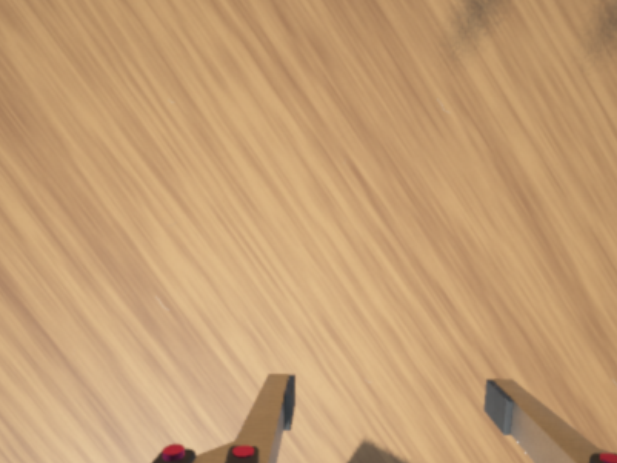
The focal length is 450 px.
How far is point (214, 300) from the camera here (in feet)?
0.941

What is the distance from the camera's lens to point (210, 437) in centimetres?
28.9

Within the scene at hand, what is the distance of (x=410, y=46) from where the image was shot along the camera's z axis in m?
0.277

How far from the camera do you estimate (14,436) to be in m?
0.296

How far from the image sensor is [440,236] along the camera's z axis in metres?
0.278

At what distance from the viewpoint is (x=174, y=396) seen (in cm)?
29.0

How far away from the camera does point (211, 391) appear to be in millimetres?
288

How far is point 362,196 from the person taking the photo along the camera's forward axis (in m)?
0.280
